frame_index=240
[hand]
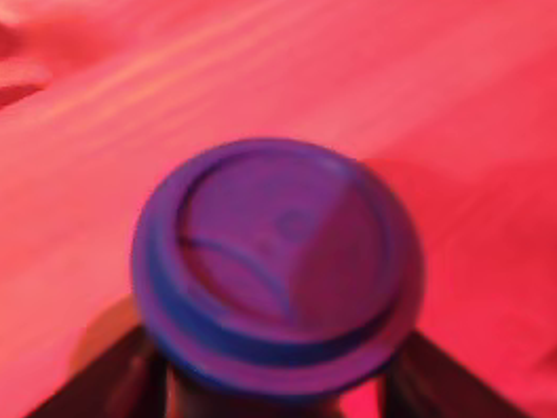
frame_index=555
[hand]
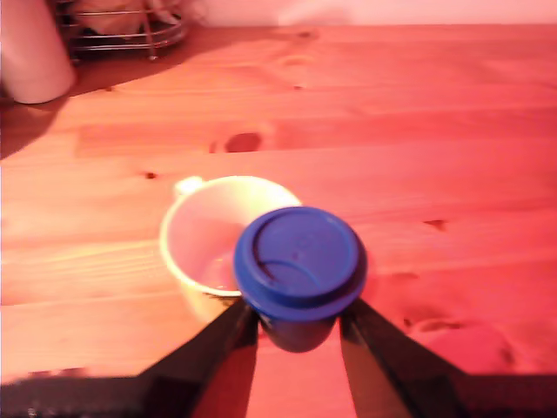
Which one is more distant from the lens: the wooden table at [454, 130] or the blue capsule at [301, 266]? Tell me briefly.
Probably the wooden table.

